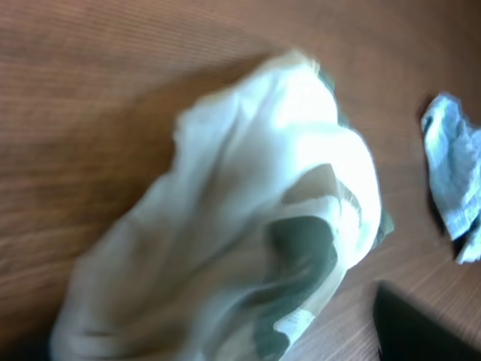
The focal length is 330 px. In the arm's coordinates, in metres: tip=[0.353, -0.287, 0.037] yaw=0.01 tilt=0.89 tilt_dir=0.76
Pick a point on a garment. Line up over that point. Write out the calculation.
Garment: pixel (247, 221)
Spot straight below the gripper: (193, 281)
Error right in the picture: about 0.018 m
Error up in the picture: about 0.022 m
Picture right, in the arm's axes = (cos(yaw), sin(yaw)) = (cos(0.01), sin(0.01)) = (1.000, 0.010)
Picture up, in the arm's axes = (-sin(yaw), cos(yaw)) = (-0.010, 1.000)
Move = error right * picture right + error up * picture up = 0.018 * (1.000, 0.010) + 0.022 * (-0.010, 1.000) = (0.018, 0.022) m
Target = tip + move = (0.353, -0.287) + (0.018, 0.022) = (0.371, -0.265) m
Length of the move = sqrt(0.018^2 + 0.022^2) = 0.028 m
Lined up before moving (within 0.02 m)? 0.028 >= 0.02, so no
